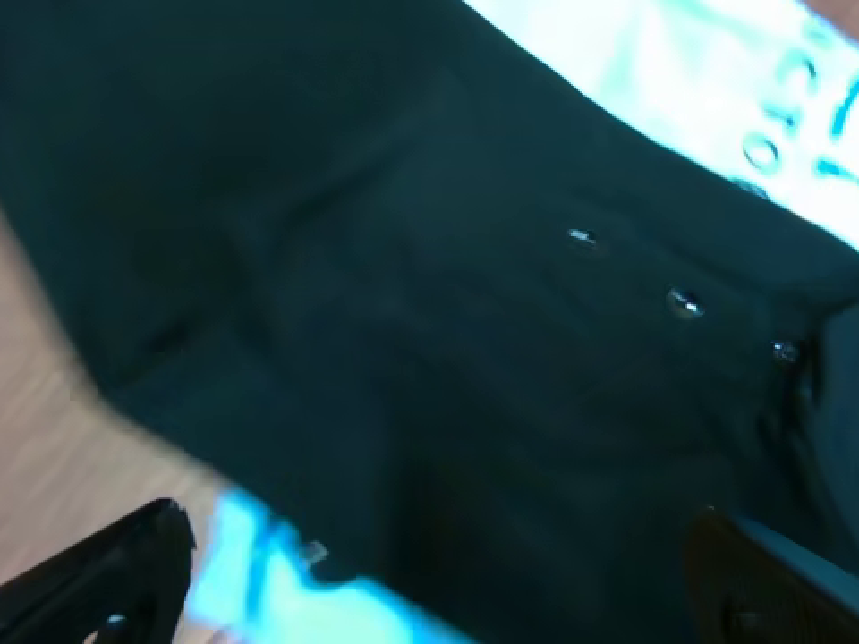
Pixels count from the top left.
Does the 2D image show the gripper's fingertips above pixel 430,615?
yes
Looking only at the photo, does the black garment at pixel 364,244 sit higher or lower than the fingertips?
higher
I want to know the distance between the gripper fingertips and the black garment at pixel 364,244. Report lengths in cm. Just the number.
14.9
